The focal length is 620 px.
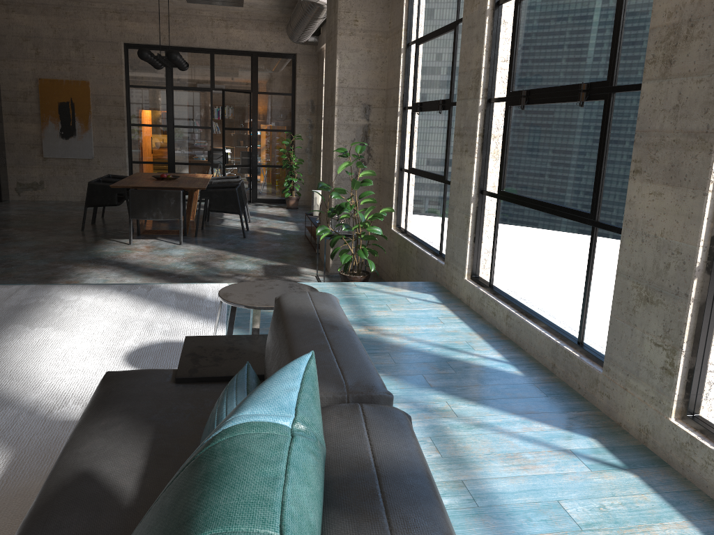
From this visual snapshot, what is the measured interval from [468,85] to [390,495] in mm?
3956

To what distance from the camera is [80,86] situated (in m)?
12.0

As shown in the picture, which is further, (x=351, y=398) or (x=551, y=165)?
(x=551, y=165)

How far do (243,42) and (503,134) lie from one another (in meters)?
9.73

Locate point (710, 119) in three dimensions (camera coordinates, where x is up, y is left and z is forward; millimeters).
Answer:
(519, -1239, 2164)

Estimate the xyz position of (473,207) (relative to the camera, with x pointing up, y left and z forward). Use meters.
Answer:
(0.43, -0.83, 4.41)

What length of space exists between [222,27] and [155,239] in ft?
18.4

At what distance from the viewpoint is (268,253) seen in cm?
816

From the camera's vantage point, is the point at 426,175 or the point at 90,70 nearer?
the point at 426,175

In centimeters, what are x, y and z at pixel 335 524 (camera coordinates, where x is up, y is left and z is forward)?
(-35, 3, 85)

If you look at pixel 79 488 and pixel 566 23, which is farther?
pixel 566 23

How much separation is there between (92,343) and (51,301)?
38.5 inches

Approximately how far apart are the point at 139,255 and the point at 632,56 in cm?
645

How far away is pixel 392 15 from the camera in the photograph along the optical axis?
662 cm

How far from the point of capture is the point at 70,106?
475 inches

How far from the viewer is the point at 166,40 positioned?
12.1m

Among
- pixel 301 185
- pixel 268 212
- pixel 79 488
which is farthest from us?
pixel 301 185

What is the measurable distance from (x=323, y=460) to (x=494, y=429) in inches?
73.0

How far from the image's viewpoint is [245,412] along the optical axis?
3.00 ft

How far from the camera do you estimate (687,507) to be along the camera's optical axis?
210 cm

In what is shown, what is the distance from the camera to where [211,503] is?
2.41ft

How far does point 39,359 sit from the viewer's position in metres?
3.12

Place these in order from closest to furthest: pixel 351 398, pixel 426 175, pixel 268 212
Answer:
pixel 351 398, pixel 426 175, pixel 268 212
